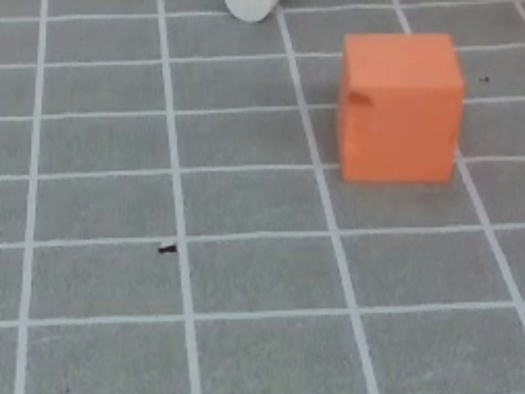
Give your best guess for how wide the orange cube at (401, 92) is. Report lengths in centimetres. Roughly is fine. 4 centimetres
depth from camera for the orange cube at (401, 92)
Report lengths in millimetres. 412 millimetres or so.
